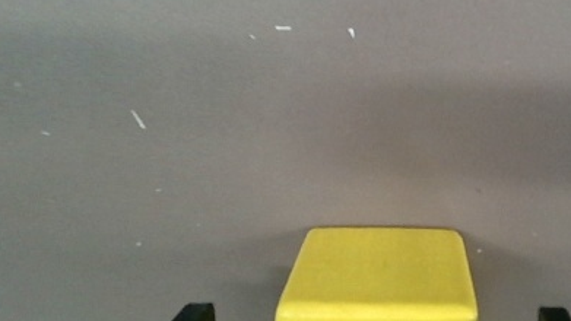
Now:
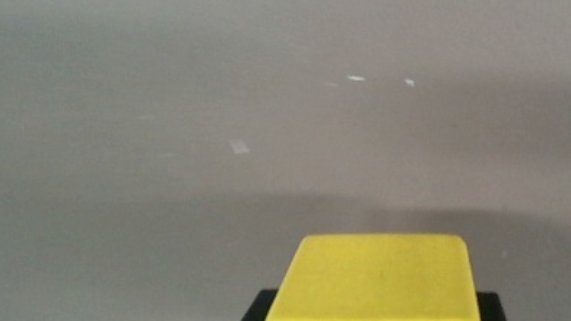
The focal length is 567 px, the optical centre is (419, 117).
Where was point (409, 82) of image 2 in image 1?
[346, 31]
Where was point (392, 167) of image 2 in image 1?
[328, 144]
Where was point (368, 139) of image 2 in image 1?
[296, 108]
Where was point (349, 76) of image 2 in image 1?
[268, 25]
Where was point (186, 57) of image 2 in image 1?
[54, 4]
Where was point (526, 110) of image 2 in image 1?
[499, 65]
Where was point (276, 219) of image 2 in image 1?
[183, 216]
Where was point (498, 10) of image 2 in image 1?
out of view
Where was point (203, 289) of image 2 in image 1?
[94, 310]
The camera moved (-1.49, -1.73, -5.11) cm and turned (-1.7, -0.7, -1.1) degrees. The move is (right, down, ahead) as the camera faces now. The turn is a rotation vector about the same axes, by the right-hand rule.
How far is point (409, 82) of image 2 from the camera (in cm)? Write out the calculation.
Match in image 1: (346, 31)
Lens distortion: small
Without the rotation = (346, 31) rotated by (1.7, 0.7, 1.1) degrees = (355, 13)
Disparity in y = 13 - 82 = -69 px
Pixels from centre = 13 - 117 = -104 px
Depth = (focal length * move down - pixels from centre * move ahead) / disparity = (567 * (-1.73) - (-104) * (-5.11)) / (-69) = (-980.91 - 531.44) / (-69) = -1512.35 / (-69) = 21.9 cm
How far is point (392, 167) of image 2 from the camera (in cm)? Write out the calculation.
Match in image 1: (328, 144)
Lens distortion: small
Without the rotation = (328, 144) rotated by (1.7, 0.7, 1.1) degrees = (335, 125)
Disparity in x = 335 - 392 = -57 px
Pixels from centre = 335 - 419 = -84 px
Depth = (focal length * move right - pixels from centre * move ahead) / disparity = (567 * (-1.49) - (-84) * (-5.11)) / (-57) = (-844.83 - 429.24) / (-57) = -1274.07 / (-57) = 22.4 cm
